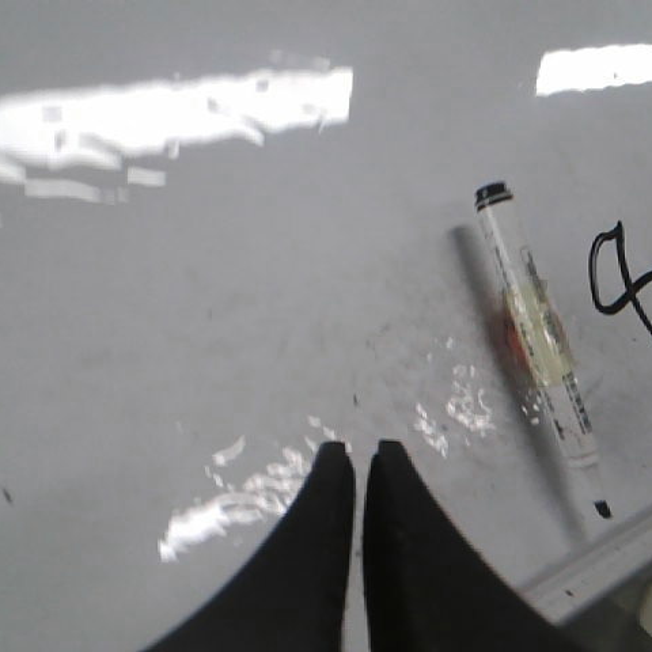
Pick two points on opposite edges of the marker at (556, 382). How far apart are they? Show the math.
Physical span ~ 14.6 cm
Edges: (487, 185), (604, 518)
Span in the image = sqrt((604 - 487)**2 + (518 - 185)**2) = 353 px
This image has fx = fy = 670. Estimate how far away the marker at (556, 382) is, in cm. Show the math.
Depth = focal length * physical span / span in the image = 670 * 14.6 / 353 = 27.7 cm
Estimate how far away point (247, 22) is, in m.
0.27
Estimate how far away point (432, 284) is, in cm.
28.0
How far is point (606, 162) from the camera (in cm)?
34.7
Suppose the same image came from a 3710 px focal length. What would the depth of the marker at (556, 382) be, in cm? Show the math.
Depth = focal length * physical span / span in the image = 3710 * 14.6 / 353 = 153.4 cm
